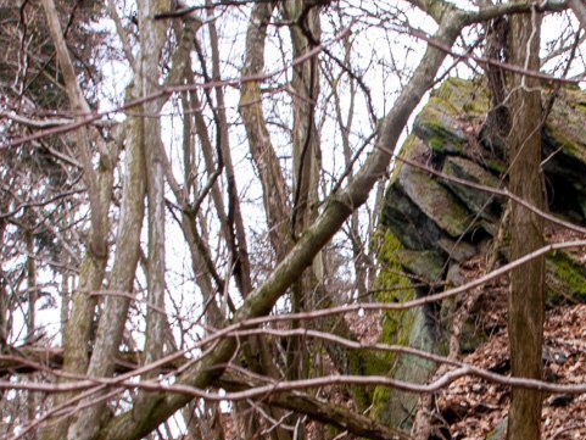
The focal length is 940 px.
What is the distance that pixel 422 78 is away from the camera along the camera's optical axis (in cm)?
487

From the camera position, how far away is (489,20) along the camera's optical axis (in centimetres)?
513

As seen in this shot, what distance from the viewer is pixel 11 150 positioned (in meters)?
5.51

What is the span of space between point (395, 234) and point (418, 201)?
0.44m

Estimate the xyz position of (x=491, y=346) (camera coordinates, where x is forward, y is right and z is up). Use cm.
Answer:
(713, 154, -98)

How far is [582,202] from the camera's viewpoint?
26.5 feet

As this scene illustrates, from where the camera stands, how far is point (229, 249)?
6.70m

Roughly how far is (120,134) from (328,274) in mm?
3915

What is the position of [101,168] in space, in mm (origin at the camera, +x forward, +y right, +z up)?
(5080, -934, 237)

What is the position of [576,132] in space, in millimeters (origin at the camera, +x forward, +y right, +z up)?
(8374, 2573, 812)

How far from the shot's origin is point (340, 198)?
192 inches

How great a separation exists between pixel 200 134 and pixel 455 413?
2.58m

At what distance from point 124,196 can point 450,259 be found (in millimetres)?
4096

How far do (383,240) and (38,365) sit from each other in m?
7.17

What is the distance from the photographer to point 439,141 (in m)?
8.54

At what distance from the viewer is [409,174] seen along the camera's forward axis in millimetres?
8637

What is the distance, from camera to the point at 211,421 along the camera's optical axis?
20.8ft

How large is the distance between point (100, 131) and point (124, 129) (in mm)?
355
